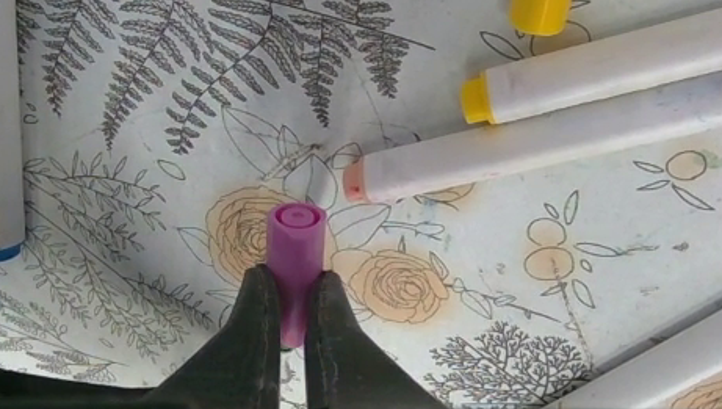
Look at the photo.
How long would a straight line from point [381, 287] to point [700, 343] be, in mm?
Roughly 85 millimeters.

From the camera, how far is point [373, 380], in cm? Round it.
Roughly 9 centimeters.

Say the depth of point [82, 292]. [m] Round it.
Roughly 0.23 meters.

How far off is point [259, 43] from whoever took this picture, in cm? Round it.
Roughly 17 centimeters.

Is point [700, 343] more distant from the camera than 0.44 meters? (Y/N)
N.

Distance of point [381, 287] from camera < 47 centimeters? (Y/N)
Y.

